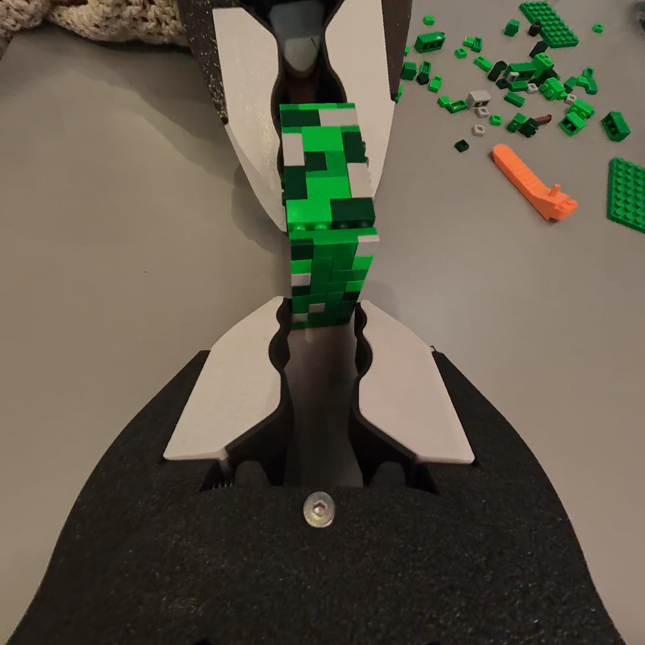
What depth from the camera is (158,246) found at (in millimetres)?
156

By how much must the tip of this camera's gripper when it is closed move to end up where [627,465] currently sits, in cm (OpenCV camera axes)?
(16.7, 8.8, 0.5)

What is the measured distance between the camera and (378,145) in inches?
5.30

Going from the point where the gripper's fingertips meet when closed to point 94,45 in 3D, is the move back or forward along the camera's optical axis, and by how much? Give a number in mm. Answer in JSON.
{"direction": "forward", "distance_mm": 53}

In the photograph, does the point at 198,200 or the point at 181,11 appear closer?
the point at 181,11

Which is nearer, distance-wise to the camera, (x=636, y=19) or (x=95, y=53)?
(x=95, y=53)

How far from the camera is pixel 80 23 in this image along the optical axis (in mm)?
185

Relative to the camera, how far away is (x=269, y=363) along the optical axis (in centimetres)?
8.7

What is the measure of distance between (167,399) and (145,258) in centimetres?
11.2

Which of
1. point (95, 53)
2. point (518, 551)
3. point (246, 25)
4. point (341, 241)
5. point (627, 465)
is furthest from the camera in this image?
point (95, 53)

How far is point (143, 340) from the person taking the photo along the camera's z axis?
139mm

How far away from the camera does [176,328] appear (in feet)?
0.47

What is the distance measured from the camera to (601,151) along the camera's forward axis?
0.23 metres

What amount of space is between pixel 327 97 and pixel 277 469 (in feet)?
0.62

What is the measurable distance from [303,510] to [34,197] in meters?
0.22

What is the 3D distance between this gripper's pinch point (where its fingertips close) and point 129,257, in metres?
0.11

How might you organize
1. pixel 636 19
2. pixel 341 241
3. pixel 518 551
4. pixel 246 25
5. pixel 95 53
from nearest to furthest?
pixel 518 551
pixel 341 241
pixel 246 25
pixel 95 53
pixel 636 19

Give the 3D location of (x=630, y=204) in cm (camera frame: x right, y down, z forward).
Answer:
(23.5, -9.0, 20.7)

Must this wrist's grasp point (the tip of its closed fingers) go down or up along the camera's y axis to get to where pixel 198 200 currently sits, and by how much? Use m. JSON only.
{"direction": "up", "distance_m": 0.066}

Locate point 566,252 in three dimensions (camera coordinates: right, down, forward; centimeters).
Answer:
(17.1, -4.9, 19.0)

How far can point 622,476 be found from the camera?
0.15 m

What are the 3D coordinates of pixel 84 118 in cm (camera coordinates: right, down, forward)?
(-15.5, -13.3, 17.6)

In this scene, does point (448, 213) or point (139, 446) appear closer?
point (139, 446)

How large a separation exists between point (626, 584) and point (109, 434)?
0.26m

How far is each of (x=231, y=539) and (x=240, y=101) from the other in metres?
0.16

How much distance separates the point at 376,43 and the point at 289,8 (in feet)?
0.15

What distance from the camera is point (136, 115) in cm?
18.2
